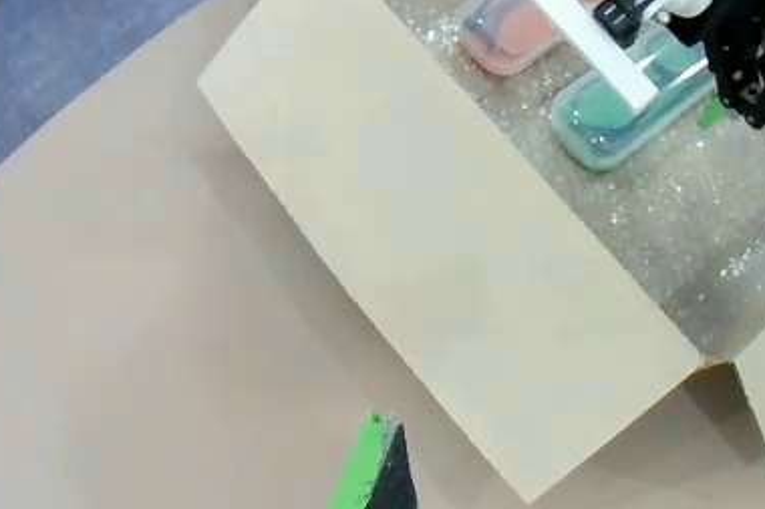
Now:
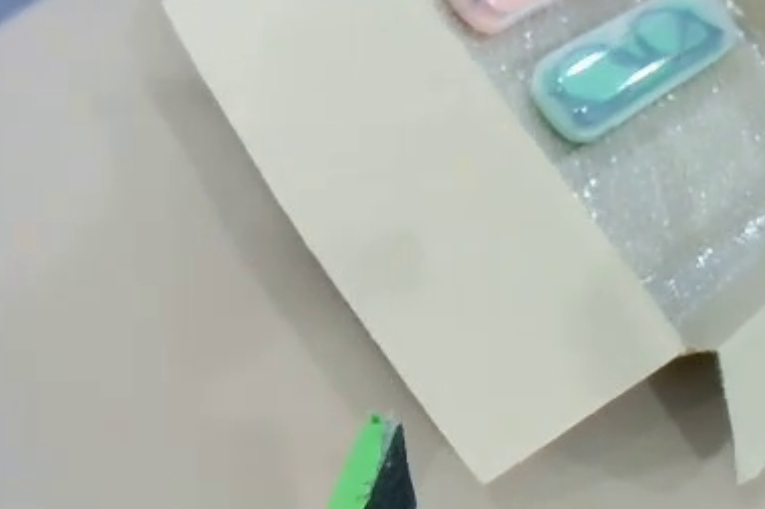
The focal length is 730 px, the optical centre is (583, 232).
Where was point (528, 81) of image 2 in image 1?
[549, 117]
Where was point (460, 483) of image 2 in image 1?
[512, 504]
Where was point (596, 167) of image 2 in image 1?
[621, 192]
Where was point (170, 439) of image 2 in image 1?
[241, 479]
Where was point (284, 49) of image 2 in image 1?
[310, 116]
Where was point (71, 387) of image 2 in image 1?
[148, 438]
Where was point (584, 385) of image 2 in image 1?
[611, 403]
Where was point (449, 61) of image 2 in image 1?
[457, 112]
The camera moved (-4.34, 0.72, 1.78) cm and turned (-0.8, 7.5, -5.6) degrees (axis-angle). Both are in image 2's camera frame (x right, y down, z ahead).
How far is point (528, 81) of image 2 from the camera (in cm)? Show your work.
In image 1: (549, 117)
Lens distortion: small
Without the rotation = (549, 117) rotated by (0.8, -7.5, 5.6) degrees = (464, 97)
Disparity in x = 464 - 528 = -64 px
Pixels from centre = 464 - 583 = -119 px
Depth = (focal length * move right - pixels from centre * move ahead) / disparity = (730 * (-4.34) - (-119) * 1.78) / (-64) = (-3168.2 - (-211.82)) / (-64) = -2956.38 / (-64) = 46.2 cm
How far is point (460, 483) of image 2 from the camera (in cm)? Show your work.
In image 1: (512, 504)
Lens distortion: too large to triangulate
Depth by eye ~ 39.3 cm
